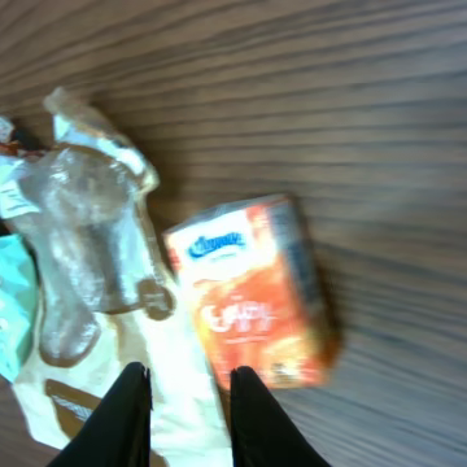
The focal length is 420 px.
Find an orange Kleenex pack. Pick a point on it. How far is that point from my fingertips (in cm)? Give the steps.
Where the fingertips would meet: pixel (200, 386), depth ≈ 9.5 cm
Orange Kleenex pack: pixel (240, 257), depth ≈ 16.9 cm
Ahead = object depth - fingertip depth = 16.9 - 9.5 = 7.4 cm
Right of the fingertips ≈ 1.6 cm
Down from the fingertips ≈ -2.4 cm
Straight-line distance = sqrt(ahead^2 + right^2 + down^2) = sqrt(7.4^2 + 1.6^2 + (-2.4)^2) = 7.9 cm
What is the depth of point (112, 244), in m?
0.21
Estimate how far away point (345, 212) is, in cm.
16.9
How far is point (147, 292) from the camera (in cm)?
20.9
